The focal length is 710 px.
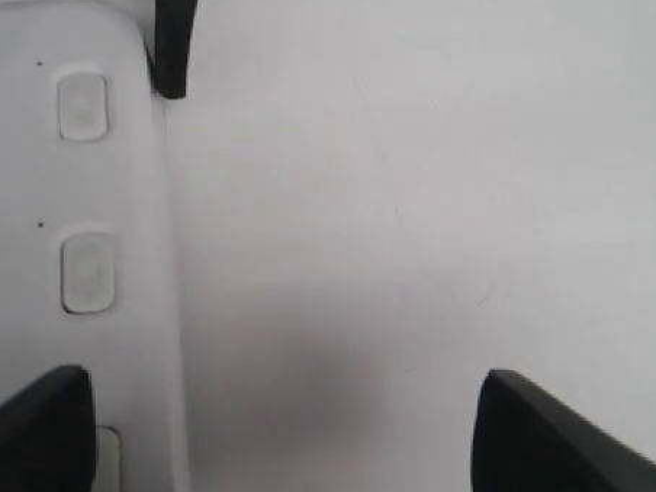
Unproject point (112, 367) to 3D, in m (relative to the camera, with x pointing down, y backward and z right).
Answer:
(0.025, -0.144, -0.044)

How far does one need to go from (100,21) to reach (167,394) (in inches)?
3.65

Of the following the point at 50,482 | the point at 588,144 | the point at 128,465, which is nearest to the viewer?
the point at 50,482

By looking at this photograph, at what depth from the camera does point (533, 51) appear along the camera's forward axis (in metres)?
0.205

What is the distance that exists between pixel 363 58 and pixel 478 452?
11.9 cm

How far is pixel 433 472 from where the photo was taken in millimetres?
165

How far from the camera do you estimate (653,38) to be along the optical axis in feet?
0.683

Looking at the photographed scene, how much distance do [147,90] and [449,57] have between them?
85mm

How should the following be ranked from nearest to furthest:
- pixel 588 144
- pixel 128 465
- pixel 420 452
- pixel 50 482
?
pixel 50 482
pixel 128 465
pixel 420 452
pixel 588 144

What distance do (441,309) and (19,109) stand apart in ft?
0.364

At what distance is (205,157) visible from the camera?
0.617 ft

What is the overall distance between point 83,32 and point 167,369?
0.278 feet

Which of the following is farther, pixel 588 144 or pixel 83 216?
pixel 588 144

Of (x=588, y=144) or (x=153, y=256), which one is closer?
(x=153, y=256)

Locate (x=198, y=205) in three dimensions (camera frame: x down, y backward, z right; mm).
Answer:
(-11, -183, -34)

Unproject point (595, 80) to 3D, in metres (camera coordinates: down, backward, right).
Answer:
(-0.045, -0.203, 0.072)

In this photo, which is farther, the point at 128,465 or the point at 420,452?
the point at 420,452

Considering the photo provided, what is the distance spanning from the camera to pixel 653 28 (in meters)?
0.209

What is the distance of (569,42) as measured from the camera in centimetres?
20.6

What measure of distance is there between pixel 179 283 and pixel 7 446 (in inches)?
3.60

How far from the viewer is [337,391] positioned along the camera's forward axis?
0.556 feet

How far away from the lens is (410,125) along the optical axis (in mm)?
195

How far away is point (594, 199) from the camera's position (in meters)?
0.191
